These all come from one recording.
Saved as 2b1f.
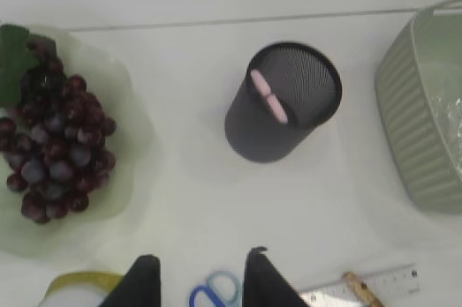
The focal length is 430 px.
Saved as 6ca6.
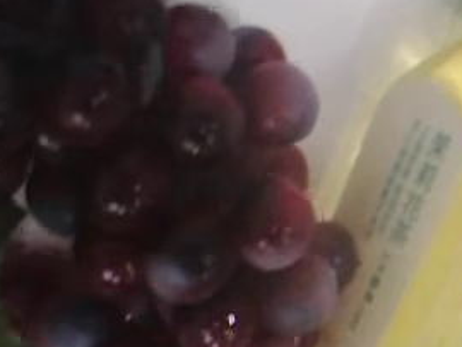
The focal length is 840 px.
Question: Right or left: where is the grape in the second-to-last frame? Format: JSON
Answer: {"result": "left"}

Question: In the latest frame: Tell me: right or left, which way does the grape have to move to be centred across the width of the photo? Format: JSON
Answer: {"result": "left"}

